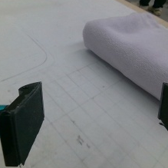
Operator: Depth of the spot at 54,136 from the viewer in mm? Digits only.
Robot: 160
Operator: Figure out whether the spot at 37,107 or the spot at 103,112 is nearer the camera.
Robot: spot at 37,107
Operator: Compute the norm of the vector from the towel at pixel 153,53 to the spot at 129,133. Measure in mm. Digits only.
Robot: 106
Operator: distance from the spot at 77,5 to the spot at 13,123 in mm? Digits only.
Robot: 397
